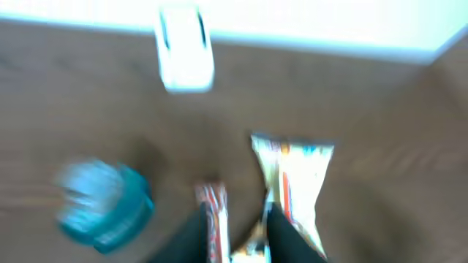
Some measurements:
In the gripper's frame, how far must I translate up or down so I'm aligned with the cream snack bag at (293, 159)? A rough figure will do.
It's 11 centimetres down in the gripper's frame.

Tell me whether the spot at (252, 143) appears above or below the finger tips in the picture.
In the picture, the spot at (252, 143) is above the finger tips.

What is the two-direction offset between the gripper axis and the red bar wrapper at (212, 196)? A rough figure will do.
You'd move 3 centimetres left and 17 centimetres down.

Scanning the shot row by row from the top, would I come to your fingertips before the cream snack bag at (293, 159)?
No.

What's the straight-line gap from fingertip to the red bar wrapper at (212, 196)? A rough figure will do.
Approximately 26 centimetres.

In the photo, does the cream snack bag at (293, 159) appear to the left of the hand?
no

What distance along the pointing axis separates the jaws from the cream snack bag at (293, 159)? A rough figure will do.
Looks like 22 centimetres.

